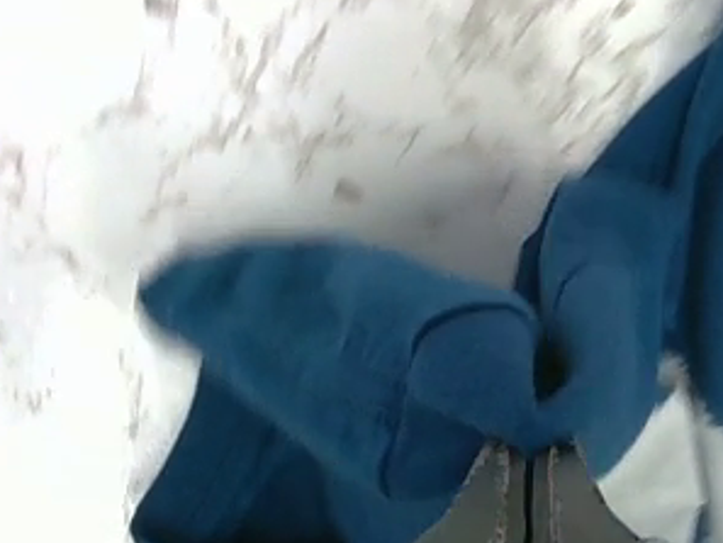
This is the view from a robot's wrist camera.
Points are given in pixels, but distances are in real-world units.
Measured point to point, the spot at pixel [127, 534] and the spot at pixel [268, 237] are 11.0 centimeters apart.
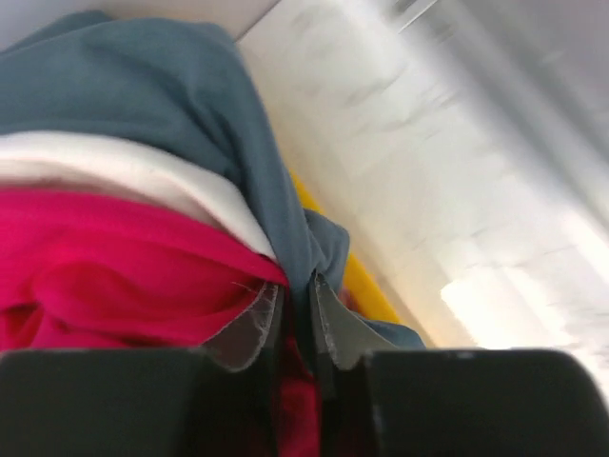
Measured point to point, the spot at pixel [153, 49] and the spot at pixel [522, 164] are 22.3 centimeters apart.
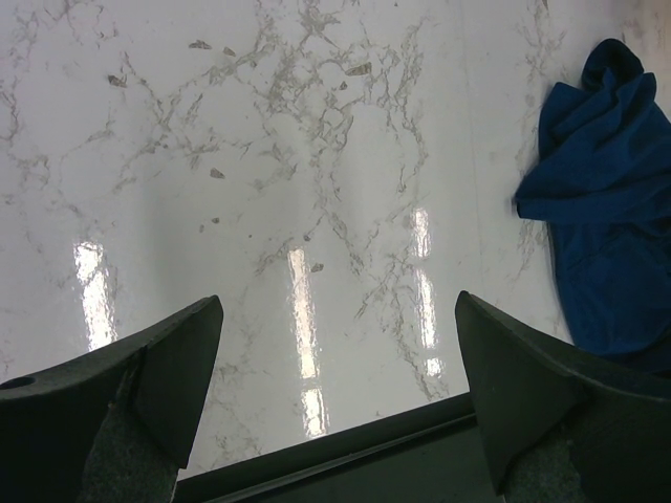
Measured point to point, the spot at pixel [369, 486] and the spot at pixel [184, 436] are 28.9 centimeters apart.
